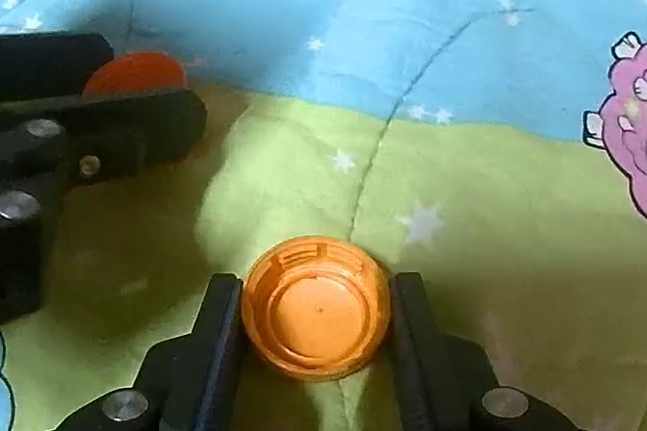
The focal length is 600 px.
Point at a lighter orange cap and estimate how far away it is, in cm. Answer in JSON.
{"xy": [318, 318], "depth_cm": 11.9}
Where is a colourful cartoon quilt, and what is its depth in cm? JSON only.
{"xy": [525, 95], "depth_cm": 16.0}
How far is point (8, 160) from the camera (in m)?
0.091
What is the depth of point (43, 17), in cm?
19.7
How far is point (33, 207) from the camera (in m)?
0.081
